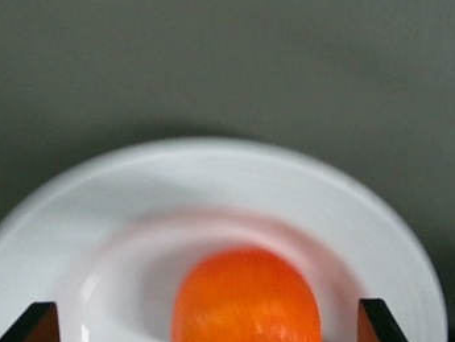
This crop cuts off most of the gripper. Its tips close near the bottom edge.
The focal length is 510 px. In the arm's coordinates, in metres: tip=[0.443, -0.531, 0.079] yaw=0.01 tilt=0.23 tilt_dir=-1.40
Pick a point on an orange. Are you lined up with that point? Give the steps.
Orange: pixel (247, 330)
Going straight down, the gripper lands at: (213, 230)
Error right in the image ≈ 0.014 m
Error up in the image ≈ -0.023 m
Image right, in the arm's axes = (cos(yaw), sin(yaw)) = (cos(0.01), sin(0.01)) = (1.000, 0.010)
Image up, in the arm's axes = (-sin(yaw), cos(yaw)) = (-0.010, 1.000)
Move = error right × image right + error up × image up = 0.014 × (1.000, 0.010) + (-0.023) × (-0.010, 1.000) = (0.014, -0.023) m
Target = tip + move = (0.443, -0.531) + (0.014, -0.023) = (0.457, -0.554) m
Distance to move = √(0.014² + (-0.023)²) = 0.027 m
Lined up (within 0.02 m)? 0.027 ≥ 0.02, so no
